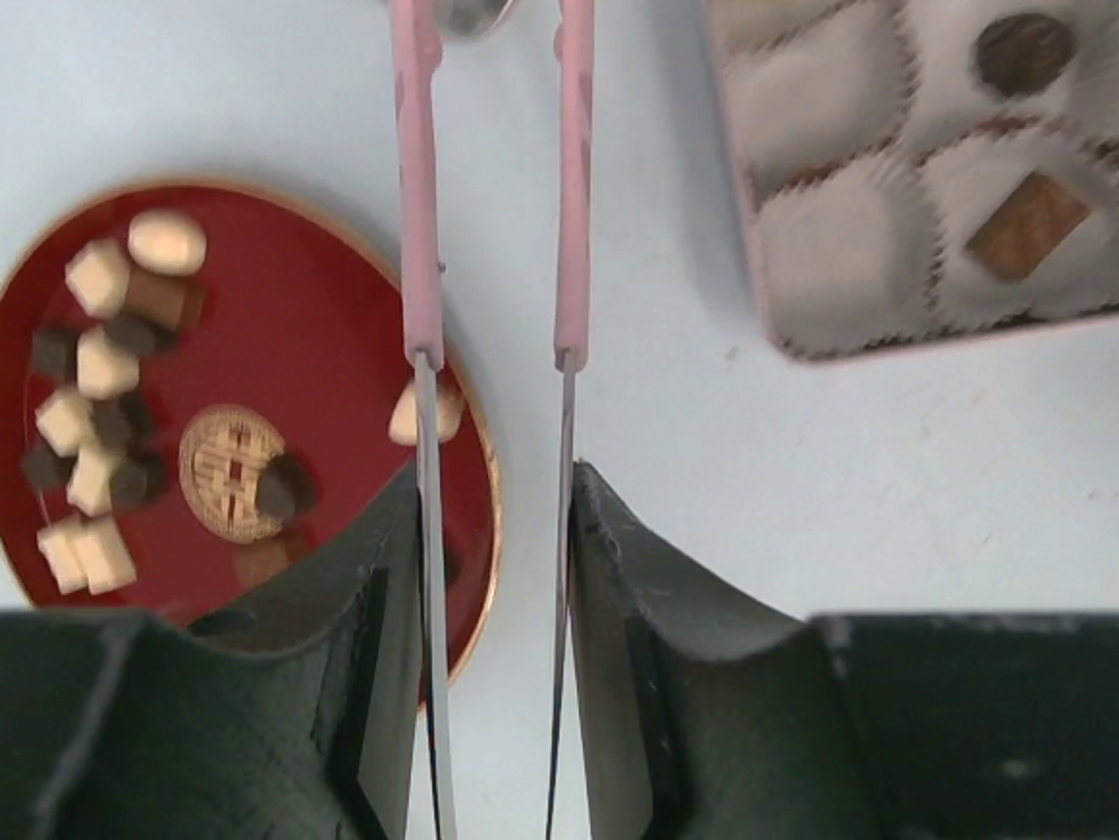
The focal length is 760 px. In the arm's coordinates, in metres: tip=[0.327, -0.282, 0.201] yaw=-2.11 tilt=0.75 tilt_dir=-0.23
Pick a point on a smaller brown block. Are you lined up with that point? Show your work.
Smaller brown block: pixel (1038, 213)
Spot straight below the gripper: (621, 350)
Offset right in the image: about 0.143 m
Offset up in the image: about 0.054 m
Image right, in the arm's axes = (cos(yaw), sin(yaw)) = (cos(-2.11), sin(-2.11)) = (-0.513, -0.858)
Image up, in the arm's axes = (-sin(yaw), cos(yaw)) = (0.858, -0.513)
Move = offset right * image right + offset up * image up = 0.143 * (-0.513, -0.858) + 0.054 * (0.858, -0.513) = (-0.027, -0.150) m
Target = tip + move = (0.327, -0.282) + (-0.027, -0.150) = (0.300, -0.432) m
Length of the move = sqrt((-0.027)^2 + (-0.150)^2) = 0.152 m
Lined up (within 0.02 m)? 0.152 >= 0.02, so no
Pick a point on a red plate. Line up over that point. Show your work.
Red plate: pixel (298, 338)
Spot straight below the gripper: (621, 350)
Offset right in the image: about -0.156 m
Offset up in the image: about 0.001 m
Image right, in the arm's axes = (cos(yaw), sin(yaw)) = (cos(-2.11), sin(-2.11)) = (-0.513, -0.858)
Image up, in the arm's axes = (-sin(yaw), cos(yaw)) = (0.858, -0.513)
Move = offset right * image right + offset up * image up = -0.156 * (-0.513, -0.858) + 0.001 * (0.858, -0.513) = (0.081, 0.133) m
Target = tip + move = (0.327, -0.282) + (0.081, 0.133) = (0.408, -0.149) m
Length of the move = sqrt(0.081^2 + 0.133^2) = 0.156 m
Lined up before the move (within 0.02 m)? 0.156 >= 0.02, so no
